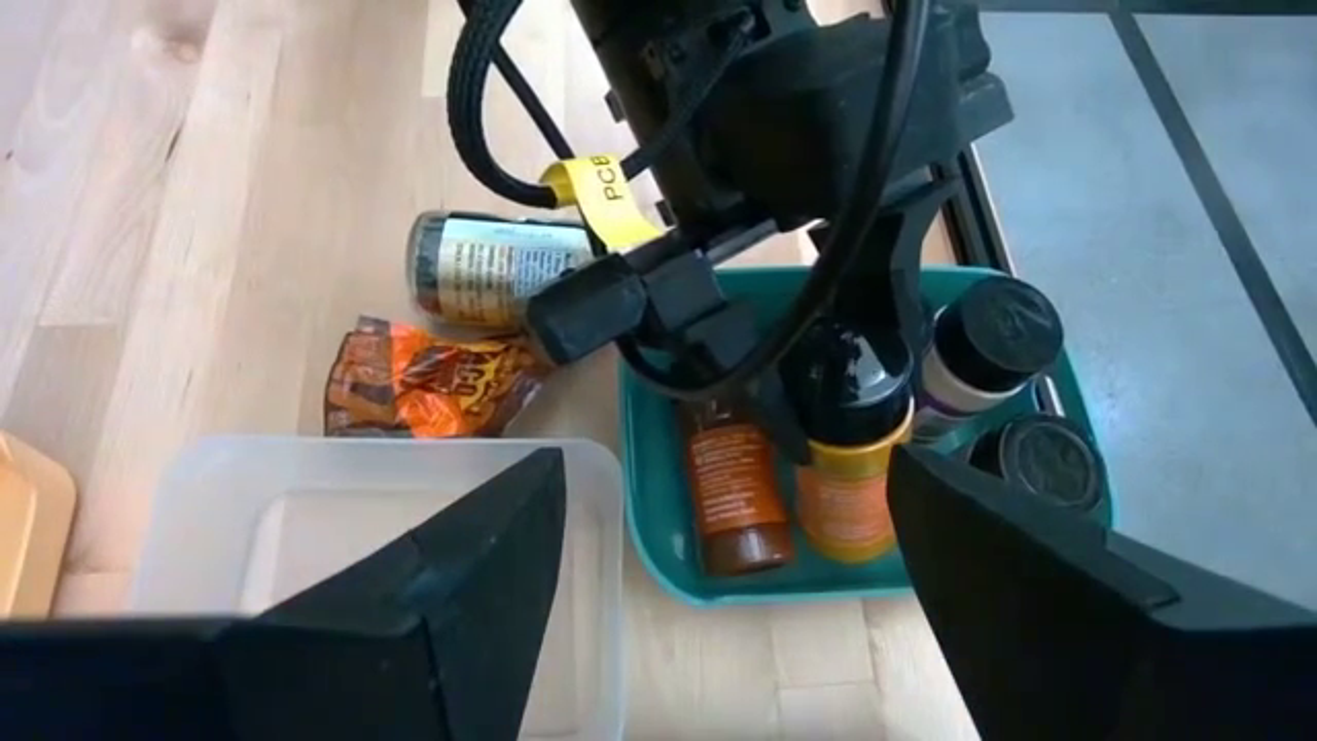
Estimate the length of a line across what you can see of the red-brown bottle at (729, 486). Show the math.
Real size ≈ 3.9 cm
Edges: (692, 494), (775, 477)
Apparent size = √((775 − 692)² + (494 − 477)²) = 85 px
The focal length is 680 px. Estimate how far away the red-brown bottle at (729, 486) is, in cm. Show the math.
Distance = focal length × real size ÷ apparent size = 680 × 3.9 ÷ 85 = 31.2 cm
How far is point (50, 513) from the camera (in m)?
0.297
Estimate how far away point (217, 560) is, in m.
0.318
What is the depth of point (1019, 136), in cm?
166.5
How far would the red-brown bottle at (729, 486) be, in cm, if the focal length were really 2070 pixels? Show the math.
Distance = focal length × real size ÷ apparent size = 2070 × 3.9 ÷ 85 = 95.0 cm
